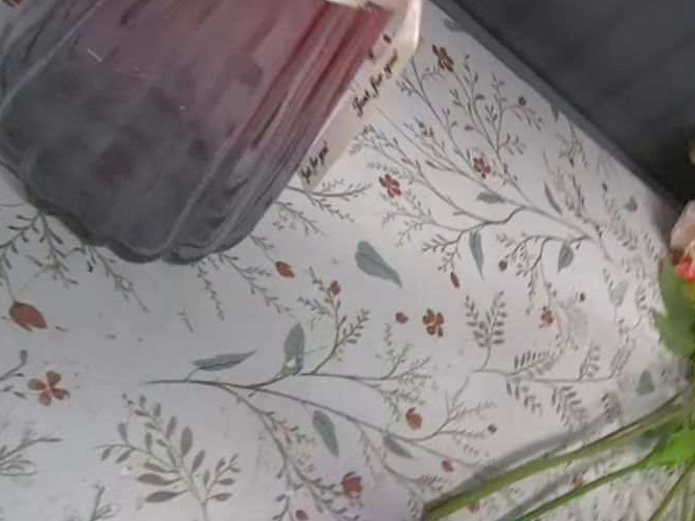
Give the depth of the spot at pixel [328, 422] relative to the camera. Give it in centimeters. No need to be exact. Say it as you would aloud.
thirty-six centimetres
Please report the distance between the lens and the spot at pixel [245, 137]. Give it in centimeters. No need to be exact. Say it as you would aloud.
twenty-seven centimetres
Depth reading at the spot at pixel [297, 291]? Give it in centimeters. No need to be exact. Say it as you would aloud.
thirty-eight centimetres
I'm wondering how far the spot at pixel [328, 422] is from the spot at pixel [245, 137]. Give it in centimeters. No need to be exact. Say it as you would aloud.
fourteen centimetres
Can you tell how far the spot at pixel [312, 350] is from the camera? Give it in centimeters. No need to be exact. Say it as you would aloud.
thirty-seven centimetres
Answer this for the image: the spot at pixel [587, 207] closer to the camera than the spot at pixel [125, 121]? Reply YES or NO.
NO
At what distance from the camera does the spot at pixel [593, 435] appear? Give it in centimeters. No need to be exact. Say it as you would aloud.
forty-six centimetres
